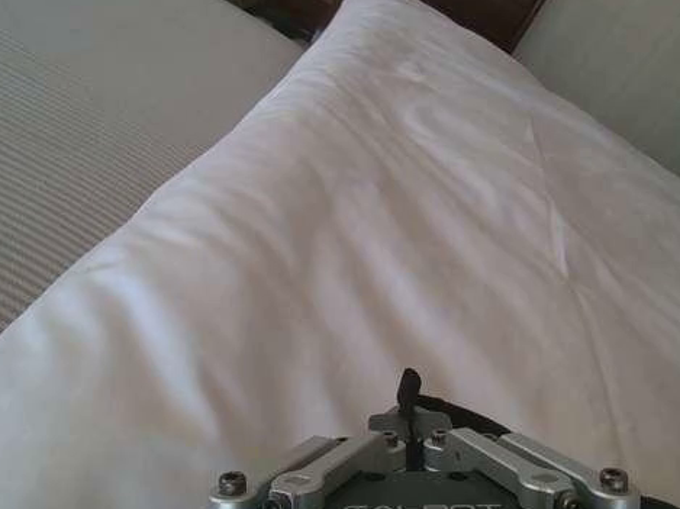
nearer the camera? the surface at (x=87, y=70) or the surface at (x=519, y=70)
=> The surface at (x=87, y=70).
Which is the more distant of the surface at (x=106, y=123) and the surface at (x=426, y=51)?
=> The surface at (x=426, y=51).
Of the two, the surface at (x=208, y=271) and the surface at (x=428, y=67), which one is farther back?
=> The surface at (x=428, y=67).
